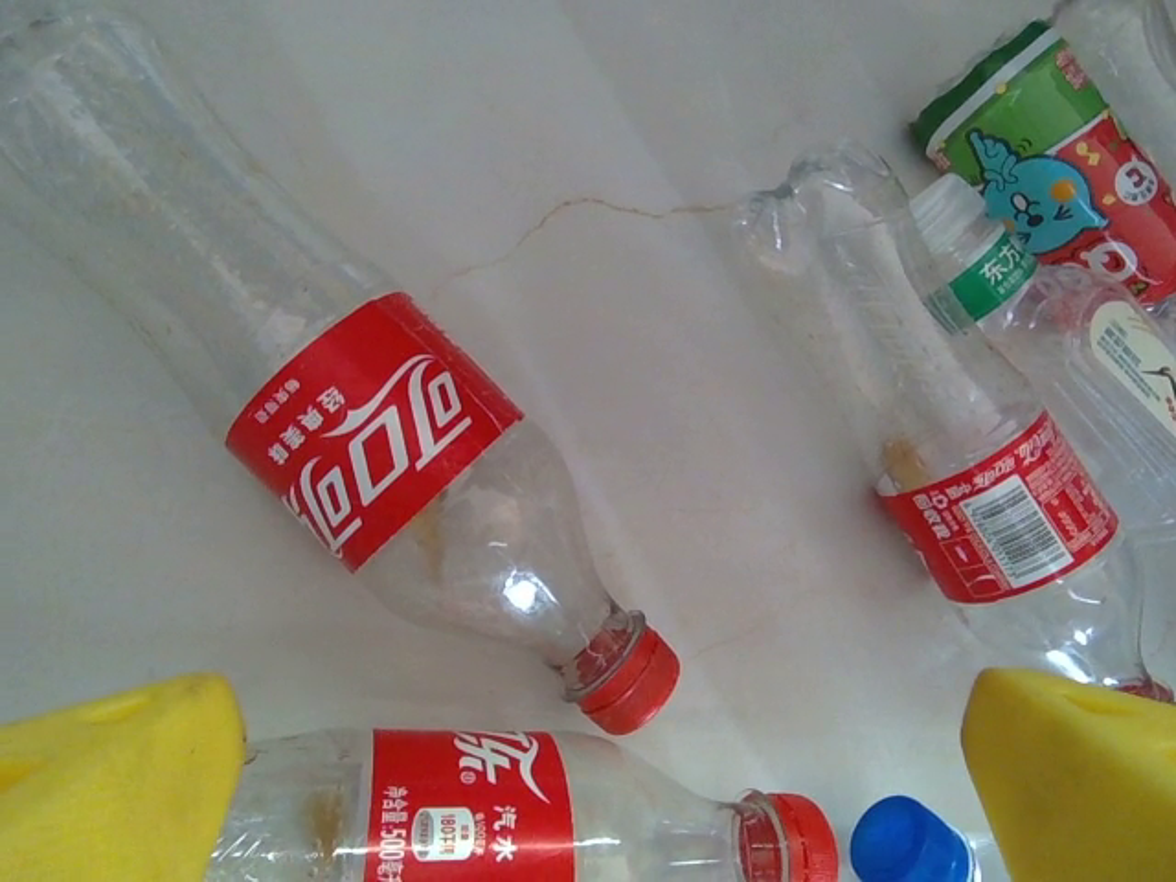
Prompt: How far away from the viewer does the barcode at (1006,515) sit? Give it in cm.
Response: Its depth is about 23.0 cm.

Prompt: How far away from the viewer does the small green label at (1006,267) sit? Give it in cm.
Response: Its depth is about 26.8 cm.

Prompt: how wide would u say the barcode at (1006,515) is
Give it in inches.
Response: Close to 0.8 in.

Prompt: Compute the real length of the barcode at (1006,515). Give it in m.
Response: It's 0.033 m long.

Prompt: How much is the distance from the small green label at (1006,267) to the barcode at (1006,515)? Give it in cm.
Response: That's roughly 9.9 cm.

